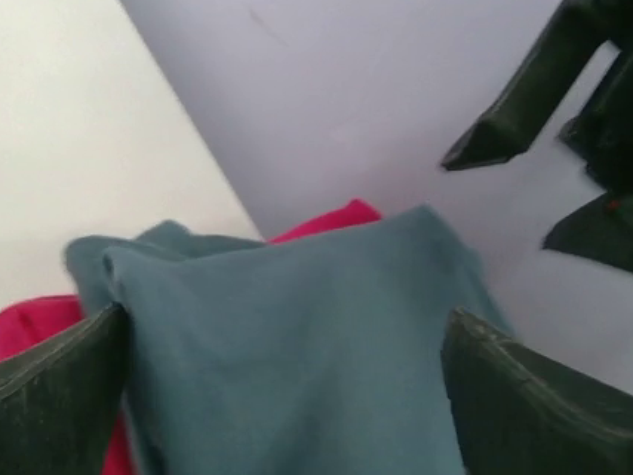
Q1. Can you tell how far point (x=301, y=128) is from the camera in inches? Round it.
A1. 17

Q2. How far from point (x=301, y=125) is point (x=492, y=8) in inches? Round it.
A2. 6

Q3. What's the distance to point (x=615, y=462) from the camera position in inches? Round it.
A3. 3

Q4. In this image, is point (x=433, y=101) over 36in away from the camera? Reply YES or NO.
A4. NO

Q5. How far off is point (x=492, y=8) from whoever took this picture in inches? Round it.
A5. 14

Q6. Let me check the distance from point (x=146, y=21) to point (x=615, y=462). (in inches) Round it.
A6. 18

